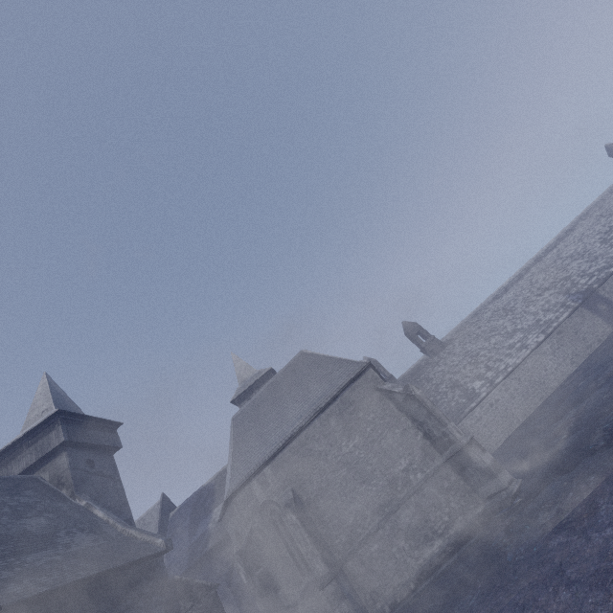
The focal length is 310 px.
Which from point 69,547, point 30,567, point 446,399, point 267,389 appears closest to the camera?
point 30,567

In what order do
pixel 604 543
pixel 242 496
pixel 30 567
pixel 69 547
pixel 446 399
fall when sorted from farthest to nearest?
pixel 446 399, pixel 242 496, pixel 69 547, pixel 30 567, pixel 604 543

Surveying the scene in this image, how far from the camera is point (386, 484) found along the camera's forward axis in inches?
535

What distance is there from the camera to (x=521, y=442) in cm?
1812

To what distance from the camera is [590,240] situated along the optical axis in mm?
30922

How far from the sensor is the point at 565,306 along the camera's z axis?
25844 millimetres

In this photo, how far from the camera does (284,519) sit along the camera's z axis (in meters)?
14.8

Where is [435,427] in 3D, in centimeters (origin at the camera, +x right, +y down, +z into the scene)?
(551, 519, 1312)

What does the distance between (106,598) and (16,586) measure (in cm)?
281

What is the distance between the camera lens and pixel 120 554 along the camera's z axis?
10.6m

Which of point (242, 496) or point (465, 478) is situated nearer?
point (465, 478)

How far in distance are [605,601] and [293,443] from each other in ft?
39.7

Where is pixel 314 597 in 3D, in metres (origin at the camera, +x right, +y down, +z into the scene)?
(0.34, 12.27, 12.94)

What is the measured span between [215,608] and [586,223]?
4568 cm

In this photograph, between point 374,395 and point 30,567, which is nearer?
point 30,567

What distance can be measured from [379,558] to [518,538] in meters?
5.88

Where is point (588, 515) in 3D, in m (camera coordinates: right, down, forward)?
(6.87, 5.09, 7.46)

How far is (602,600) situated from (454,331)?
1167 inches

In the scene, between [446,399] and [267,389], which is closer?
[267,389]

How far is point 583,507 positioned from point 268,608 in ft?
40.8

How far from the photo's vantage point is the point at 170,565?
19797 millimetres

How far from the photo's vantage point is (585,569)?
613 cm

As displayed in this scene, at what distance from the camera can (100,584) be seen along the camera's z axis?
31.0 feet
